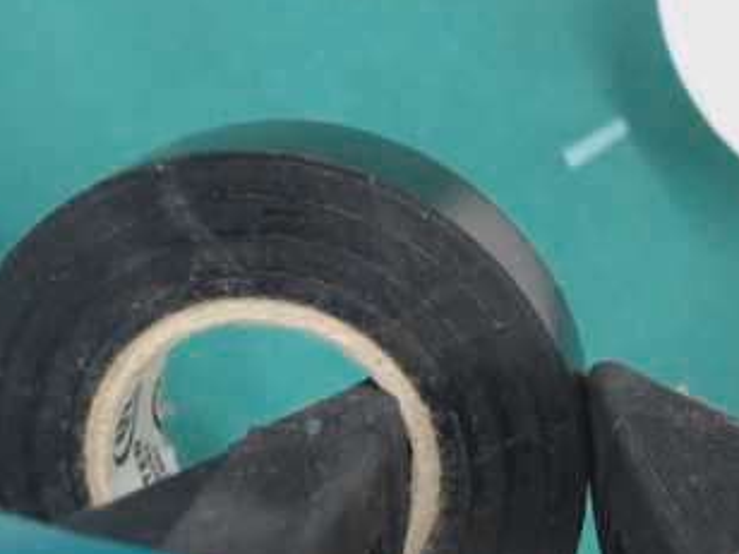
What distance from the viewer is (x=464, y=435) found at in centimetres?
15.3

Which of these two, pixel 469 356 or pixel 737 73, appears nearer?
pixel 469 356

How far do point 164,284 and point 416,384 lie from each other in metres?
0.027

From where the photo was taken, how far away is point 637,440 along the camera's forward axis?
0.125 metres

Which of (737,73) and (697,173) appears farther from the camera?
(697,173)

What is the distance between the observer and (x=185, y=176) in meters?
0.150

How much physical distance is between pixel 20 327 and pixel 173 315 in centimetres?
1.6

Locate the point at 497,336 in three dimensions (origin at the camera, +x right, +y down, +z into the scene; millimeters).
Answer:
(13, 6, 150)

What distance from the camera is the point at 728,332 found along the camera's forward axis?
10.42 inches

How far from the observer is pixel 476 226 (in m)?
0.152

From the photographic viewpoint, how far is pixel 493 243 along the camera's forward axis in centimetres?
15.2

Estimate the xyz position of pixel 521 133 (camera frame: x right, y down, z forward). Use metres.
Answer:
(0.027, -0.025, 0.267)

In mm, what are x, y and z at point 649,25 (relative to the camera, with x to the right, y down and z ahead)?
(47, -43, 258)

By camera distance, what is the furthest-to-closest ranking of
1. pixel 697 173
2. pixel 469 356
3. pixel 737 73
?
pixel 697 173 → pixel 737 73 → pixel 469 356

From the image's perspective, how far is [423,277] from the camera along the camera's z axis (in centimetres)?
15.0

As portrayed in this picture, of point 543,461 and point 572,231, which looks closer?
point 543,461

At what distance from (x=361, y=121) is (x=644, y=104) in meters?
0.050

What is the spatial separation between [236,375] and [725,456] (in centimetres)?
18.2

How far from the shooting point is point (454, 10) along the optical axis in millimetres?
266

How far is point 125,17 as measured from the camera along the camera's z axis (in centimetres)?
28.1

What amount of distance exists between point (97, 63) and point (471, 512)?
15.6cm

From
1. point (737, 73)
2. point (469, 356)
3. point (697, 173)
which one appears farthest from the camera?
point (697, 173)

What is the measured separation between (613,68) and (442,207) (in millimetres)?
119
